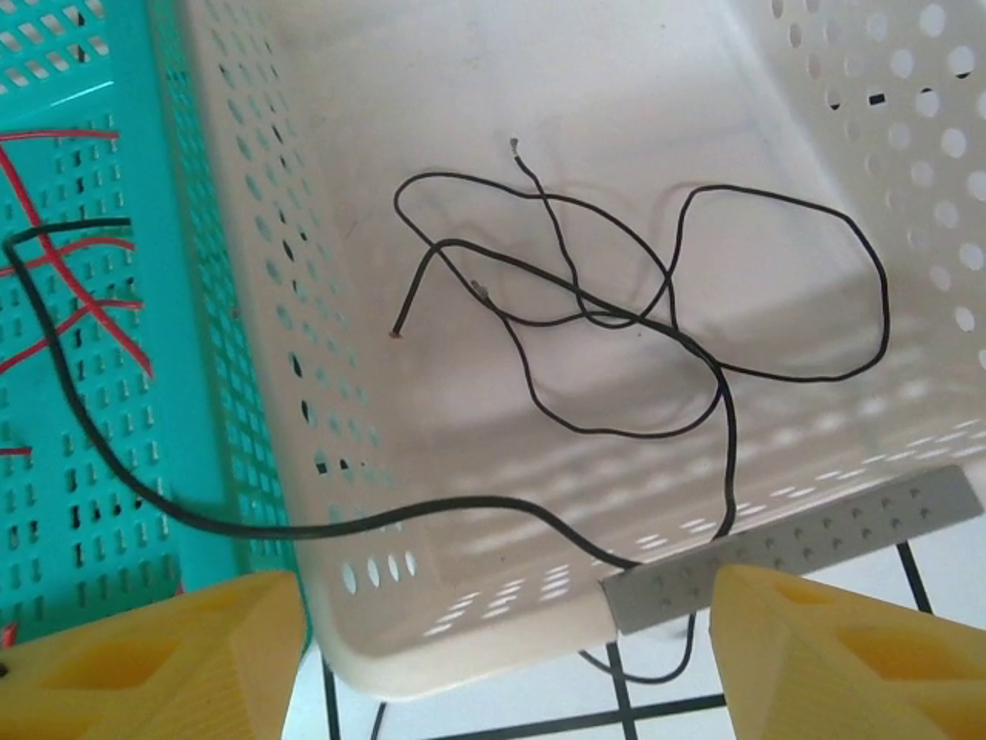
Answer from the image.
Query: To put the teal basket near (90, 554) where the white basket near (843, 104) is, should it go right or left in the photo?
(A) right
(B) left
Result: A
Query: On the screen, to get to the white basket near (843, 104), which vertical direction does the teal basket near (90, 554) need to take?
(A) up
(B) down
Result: A
